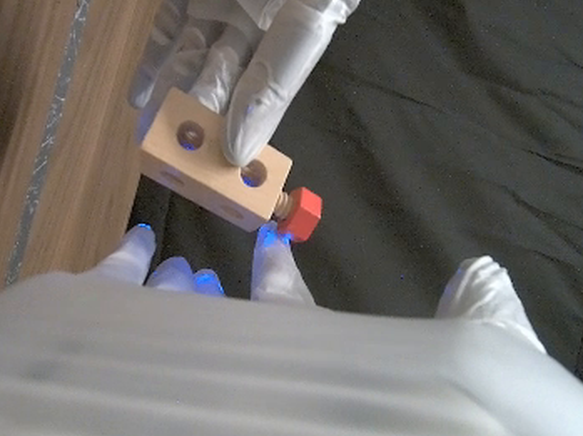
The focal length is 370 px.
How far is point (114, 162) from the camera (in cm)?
45.8
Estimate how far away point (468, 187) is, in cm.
63.1
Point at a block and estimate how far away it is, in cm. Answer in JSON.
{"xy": [211, 164], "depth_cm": 16.2}
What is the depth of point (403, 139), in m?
0.625
